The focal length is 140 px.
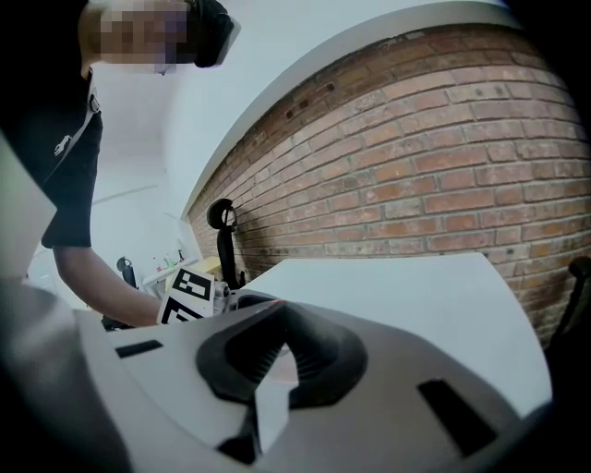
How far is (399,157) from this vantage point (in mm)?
310

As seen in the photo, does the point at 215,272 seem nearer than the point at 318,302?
No

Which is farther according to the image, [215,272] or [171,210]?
[171,210]

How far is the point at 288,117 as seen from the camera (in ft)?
1.52

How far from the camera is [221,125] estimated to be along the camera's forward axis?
522mm

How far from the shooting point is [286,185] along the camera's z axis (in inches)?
22.98

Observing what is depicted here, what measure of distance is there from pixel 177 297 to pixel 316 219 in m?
0.50

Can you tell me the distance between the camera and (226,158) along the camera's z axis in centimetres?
79.1

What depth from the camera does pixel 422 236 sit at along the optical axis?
331 millimetres

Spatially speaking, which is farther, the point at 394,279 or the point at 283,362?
the point at 394,279

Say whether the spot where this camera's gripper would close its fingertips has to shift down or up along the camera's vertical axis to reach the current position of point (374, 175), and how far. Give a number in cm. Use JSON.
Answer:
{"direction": "up", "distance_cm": 23.6}

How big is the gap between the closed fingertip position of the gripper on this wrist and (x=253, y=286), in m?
0.46

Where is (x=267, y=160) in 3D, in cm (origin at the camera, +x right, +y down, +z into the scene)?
(-12.5, -35.2, 60.3)

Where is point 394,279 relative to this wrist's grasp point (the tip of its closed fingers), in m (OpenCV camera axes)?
(0.273, 0.064, 0.207)

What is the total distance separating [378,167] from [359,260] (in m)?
0.32

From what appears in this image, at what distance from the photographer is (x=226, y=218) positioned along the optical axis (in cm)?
78.1

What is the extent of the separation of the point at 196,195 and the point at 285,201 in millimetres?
1100

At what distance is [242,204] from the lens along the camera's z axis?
2.736 ft

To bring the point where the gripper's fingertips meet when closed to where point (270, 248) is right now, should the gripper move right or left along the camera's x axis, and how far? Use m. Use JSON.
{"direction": "left", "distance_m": 0.131}

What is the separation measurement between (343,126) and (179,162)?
1541mm

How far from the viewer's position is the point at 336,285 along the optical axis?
1.284ft

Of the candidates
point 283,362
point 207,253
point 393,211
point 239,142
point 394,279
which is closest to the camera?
point 283,362

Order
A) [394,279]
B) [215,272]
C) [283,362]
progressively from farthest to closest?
1. [215,272]
2. [394,279]
3. [283,362]

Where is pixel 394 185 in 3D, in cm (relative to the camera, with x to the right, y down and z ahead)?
(29.4, -14.6, 34.4)

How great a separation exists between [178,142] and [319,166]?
58.26 inches

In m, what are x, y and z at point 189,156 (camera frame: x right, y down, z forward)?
(-0.820, -0.619, 0.862)

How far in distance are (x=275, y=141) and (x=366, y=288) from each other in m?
0.65
